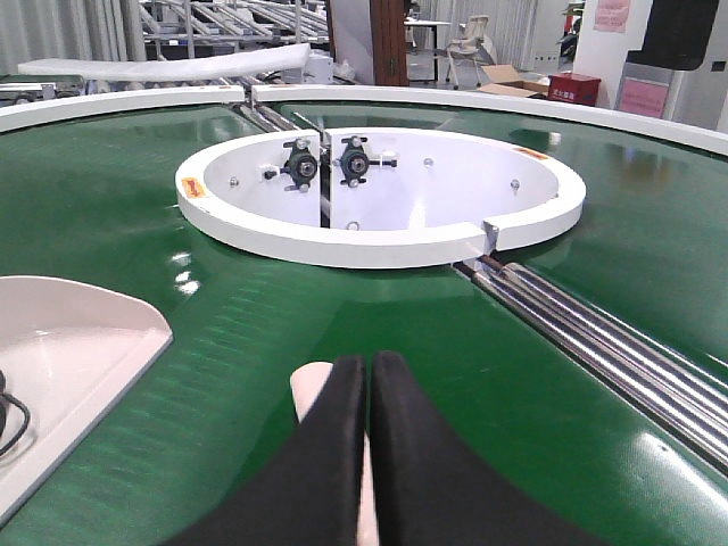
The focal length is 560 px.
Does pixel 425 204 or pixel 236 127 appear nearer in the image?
pixel 425 204

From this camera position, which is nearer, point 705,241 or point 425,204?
point 705,241

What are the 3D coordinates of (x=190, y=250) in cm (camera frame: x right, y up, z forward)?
(-21.6, 0.4, 69.9)

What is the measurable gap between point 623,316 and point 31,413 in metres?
0.568

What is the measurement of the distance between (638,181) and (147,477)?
0.995 metres

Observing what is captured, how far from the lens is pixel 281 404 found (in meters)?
0.455

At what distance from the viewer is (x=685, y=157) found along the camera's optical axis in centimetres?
123.0

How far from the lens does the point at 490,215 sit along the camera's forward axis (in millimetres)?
1108

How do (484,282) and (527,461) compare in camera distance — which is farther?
(484,282)

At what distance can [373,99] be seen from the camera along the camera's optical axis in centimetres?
168.4

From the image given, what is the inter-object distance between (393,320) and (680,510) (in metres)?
0.289

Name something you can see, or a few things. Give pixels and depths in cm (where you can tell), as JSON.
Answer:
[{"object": "broom", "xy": [308, 386], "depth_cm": 39.1}, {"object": "dustpan", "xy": [67, 363], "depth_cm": 48.9}, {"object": "green conveyor", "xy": [239, 331], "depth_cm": 54.7}, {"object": "white ring-shaped hub", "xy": [375, 241]}]

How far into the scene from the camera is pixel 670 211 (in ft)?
3.018

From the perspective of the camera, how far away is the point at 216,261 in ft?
2.221

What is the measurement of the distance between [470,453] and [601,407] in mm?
442

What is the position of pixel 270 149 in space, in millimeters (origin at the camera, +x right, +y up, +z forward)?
(-178, 199, 1063)

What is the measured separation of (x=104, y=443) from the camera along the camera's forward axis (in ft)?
1.350

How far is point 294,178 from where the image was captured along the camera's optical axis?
1.103m
